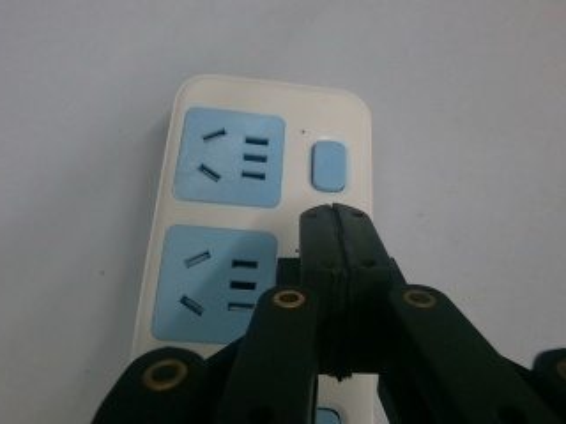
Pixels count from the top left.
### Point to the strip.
column 264, row 186

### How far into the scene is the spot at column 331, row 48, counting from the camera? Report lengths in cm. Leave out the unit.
18

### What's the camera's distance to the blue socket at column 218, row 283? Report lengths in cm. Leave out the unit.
12

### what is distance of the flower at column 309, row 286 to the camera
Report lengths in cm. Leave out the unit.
no flower in this image

